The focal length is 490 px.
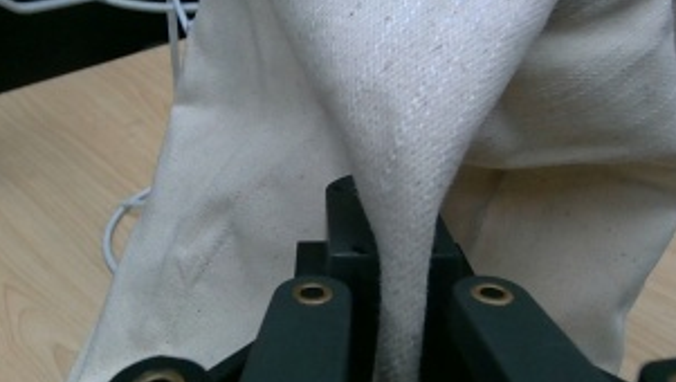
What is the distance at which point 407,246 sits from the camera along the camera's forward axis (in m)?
0.08

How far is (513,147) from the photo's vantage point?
12.8cm

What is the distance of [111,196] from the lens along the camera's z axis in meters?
0.43

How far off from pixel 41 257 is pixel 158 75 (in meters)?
0.31

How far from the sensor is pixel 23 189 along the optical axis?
0.42 m

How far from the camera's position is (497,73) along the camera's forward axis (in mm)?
83

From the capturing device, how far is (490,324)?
0.07m

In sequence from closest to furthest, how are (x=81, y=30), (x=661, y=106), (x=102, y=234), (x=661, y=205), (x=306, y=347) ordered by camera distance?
(x=306, y=347)
(x=661, y=106)
(x=661, y=205)
(x=102, y=234)
(x=81, y=30)

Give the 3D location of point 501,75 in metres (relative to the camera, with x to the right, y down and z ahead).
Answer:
(0.028, -0.020, 0.083)

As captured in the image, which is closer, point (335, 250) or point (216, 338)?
point (335, 250)

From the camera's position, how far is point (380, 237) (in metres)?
0.08

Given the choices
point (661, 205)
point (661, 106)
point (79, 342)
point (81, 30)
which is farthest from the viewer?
point (81, 30)

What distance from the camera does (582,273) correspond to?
15.3 centimetres

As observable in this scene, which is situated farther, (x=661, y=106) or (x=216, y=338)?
(x=216, y=338)

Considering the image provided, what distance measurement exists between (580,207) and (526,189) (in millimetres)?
17

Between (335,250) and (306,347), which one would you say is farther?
(335,250)

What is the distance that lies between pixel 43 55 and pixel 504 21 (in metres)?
1.62

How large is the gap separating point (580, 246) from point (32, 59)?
160.8 cm

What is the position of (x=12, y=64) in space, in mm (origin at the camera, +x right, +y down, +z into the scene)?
(-924, -360, 1354)

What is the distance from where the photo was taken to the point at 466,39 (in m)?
0.08

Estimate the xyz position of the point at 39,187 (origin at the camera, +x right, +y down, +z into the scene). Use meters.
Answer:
(-0.267, -0.003, 0.429)

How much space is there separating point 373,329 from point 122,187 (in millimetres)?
410
